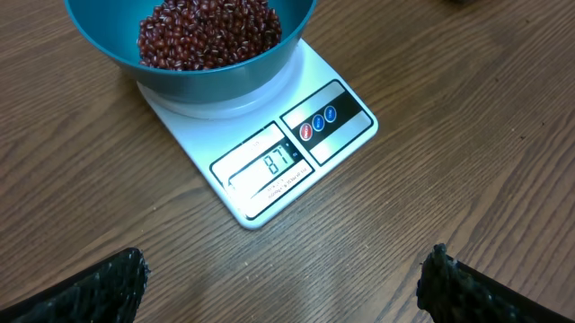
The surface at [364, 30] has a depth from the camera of 322 millimetres.
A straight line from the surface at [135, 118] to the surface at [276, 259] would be 178 millimetres long.
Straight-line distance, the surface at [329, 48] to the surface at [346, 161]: 130 millimetres.
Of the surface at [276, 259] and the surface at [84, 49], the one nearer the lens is the surface at [276, 259].
